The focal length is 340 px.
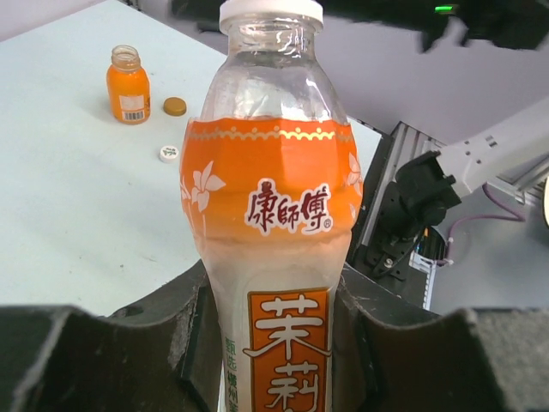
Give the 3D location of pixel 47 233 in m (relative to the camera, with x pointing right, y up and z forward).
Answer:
(-0.295, -0.031, 0.426)

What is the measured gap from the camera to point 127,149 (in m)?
0.53

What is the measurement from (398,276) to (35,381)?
0.54 meters

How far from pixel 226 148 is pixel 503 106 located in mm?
769

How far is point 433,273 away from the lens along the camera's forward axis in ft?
1.79

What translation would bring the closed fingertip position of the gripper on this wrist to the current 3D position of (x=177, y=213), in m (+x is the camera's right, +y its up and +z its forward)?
(-0.144, 0.011, 0.342)

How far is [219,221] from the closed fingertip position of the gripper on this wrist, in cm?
6.4

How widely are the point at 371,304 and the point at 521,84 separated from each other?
0.74 metres

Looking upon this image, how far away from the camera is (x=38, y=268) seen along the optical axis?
0.40 meters

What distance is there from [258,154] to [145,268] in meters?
0.40

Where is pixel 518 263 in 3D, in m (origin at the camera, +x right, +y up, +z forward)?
(0.446, -0.102, 0.614)

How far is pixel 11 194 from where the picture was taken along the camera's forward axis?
0.44m

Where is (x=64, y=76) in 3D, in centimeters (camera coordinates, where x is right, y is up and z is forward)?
(-37.8, 23.4, 59.0)

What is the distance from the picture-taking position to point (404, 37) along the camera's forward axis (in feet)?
2.15

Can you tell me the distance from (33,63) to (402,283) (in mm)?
732

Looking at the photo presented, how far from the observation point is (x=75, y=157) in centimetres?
50.0

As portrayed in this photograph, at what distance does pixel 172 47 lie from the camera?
720 mm

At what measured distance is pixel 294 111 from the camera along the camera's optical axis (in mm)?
89

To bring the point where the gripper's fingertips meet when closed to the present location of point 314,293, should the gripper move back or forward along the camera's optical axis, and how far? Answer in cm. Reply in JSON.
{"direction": "back", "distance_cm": 5.8}

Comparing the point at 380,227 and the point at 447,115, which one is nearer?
the point at 380,227

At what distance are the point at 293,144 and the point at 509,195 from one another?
0.82 meters

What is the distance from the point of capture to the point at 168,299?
88 mm

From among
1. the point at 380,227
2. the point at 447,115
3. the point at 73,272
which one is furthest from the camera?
the point at 447,115

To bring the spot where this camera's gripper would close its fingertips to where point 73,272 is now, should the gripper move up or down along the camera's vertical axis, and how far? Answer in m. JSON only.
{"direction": "down", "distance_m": 0.061}

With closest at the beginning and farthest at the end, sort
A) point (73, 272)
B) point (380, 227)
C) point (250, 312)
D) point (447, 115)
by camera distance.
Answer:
point (250, 312) → point (73, 272) → point (380, 227) → point (447, 115)

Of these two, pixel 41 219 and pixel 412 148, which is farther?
pixel 412 148

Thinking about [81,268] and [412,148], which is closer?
[81,268]
